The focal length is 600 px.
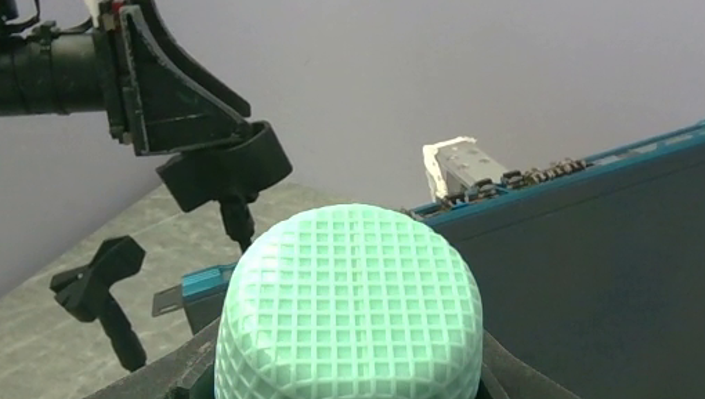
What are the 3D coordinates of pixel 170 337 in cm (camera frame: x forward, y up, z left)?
(74.5, -17.3, 22.6)

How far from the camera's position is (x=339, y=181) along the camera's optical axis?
0.962m

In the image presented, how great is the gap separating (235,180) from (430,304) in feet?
1.348

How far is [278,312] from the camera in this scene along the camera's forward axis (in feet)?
0.258

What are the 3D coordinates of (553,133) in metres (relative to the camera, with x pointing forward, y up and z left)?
(0.721, 0.079, -0.243)

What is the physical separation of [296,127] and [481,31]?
35.2 centimetres

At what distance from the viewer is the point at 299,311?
7.9 cm

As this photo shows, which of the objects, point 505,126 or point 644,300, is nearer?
point 644,300

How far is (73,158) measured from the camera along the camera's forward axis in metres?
0.947

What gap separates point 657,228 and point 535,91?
299 millimetres

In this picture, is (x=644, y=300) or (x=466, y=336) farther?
(x=644, y=300)

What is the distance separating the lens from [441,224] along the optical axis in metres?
0.398

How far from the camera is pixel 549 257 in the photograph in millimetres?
425

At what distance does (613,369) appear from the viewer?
0.462m

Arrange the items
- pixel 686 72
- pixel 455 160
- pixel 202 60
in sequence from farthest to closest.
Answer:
1. pixel 202 60
2. pixel 686 72
3. pixel 455 160

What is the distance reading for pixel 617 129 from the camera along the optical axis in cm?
67.5

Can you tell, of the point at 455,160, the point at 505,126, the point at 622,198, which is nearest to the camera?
the point at 622,198

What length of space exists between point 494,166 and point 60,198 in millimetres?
724

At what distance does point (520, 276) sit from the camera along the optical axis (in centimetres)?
42.2

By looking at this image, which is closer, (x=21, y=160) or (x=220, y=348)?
(x=220, y=348)

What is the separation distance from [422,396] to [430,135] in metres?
0.762

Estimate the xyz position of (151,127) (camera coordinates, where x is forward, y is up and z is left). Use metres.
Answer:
(0.433, 0.050, 0.142)

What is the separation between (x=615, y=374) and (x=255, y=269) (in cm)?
46.0
